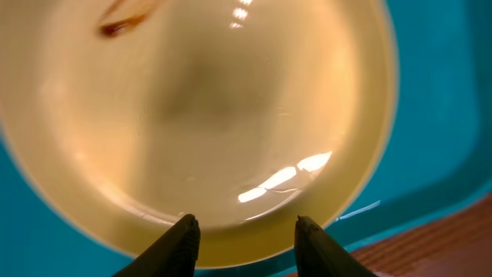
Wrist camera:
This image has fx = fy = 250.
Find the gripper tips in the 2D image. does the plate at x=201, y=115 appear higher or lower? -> Higher
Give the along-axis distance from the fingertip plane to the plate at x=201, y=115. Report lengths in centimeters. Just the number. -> 5.6
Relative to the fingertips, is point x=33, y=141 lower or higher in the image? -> Higher
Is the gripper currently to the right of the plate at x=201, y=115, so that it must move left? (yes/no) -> Yes
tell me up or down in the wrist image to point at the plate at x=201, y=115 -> up
